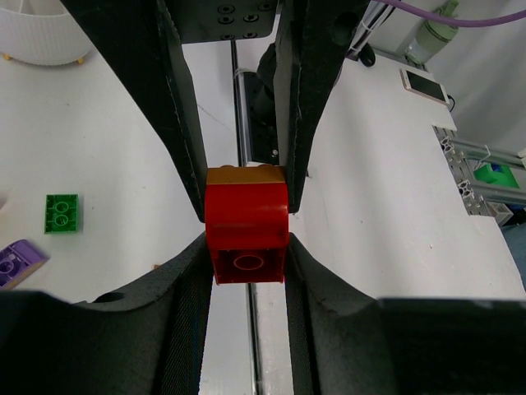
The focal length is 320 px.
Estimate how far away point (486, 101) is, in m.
1.057
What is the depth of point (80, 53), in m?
0.458
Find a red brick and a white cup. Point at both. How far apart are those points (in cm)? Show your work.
Red brick: pixel (246, 218), depth: about 12.0 cm
White cup: pixel (37, 37), depth: about 39.8 cm
Difference in the image plane: about 34.6 cm
Depth difference = 39.8 - 12.0 = 27.8 cm
Distance = sqrt(difference in the image plane^2 + depth difference^2) = sqrt(34.6^2 + 27.8^2) = 44.4 cm
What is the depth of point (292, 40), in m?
0.089
